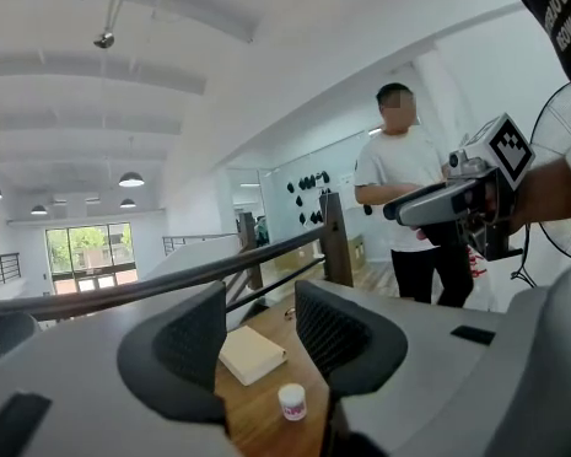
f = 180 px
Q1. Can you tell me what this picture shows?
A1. A gripper's two black jaws reach over a wooden surface holding a cream-coloured box-like object and a small white container, while a person in a white T-shirt stands beyond a dark railing in a bright white room and another gripper-like device is held up at the right.

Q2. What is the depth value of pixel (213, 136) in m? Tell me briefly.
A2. 2.57 m, roughly.

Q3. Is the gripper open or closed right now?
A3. The gripper is open, with a gap between its two black jaws.

